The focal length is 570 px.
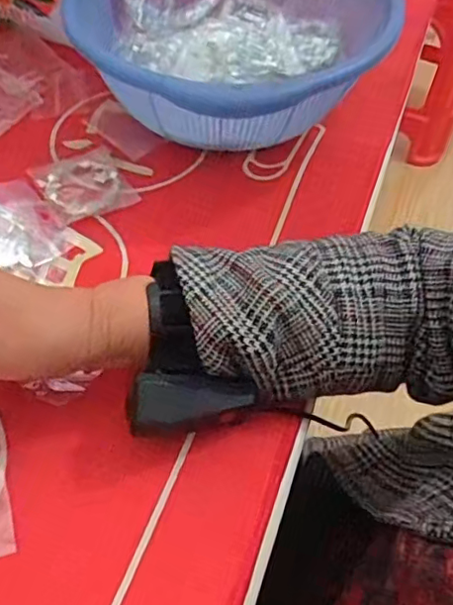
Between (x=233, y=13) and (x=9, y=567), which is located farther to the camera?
(x=233, y=13)

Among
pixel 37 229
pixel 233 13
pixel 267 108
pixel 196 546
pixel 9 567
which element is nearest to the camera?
pixel 9 567

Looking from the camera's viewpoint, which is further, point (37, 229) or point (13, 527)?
point (37, 229)

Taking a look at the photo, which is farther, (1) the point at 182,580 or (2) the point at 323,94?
(2) the point at 323,94

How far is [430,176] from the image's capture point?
187.1 cm

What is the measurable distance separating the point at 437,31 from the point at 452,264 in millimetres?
1217

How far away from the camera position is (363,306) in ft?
1.061

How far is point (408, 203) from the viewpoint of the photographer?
1.893m

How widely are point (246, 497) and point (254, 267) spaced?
133 millimetres

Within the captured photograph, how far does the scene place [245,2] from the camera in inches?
20.62

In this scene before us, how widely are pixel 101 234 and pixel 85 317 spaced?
0.473 ft

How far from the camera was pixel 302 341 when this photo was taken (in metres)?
0.311

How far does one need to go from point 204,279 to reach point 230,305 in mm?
20

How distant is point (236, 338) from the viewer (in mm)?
295

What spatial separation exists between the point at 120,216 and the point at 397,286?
0.212 meters

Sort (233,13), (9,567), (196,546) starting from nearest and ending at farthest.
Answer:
(9,567) < (196,546) < (233,13)

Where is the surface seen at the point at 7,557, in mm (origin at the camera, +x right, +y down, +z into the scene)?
(-114, 133, 285)

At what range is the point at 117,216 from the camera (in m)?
0.431

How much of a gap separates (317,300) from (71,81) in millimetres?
357

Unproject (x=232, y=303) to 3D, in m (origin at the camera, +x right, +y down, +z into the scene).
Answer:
(0.003, 0.001, 0.305)

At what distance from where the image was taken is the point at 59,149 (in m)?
0.480

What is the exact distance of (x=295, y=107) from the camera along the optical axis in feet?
1.250

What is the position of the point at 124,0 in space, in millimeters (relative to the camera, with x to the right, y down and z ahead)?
(-89, -261, 485)
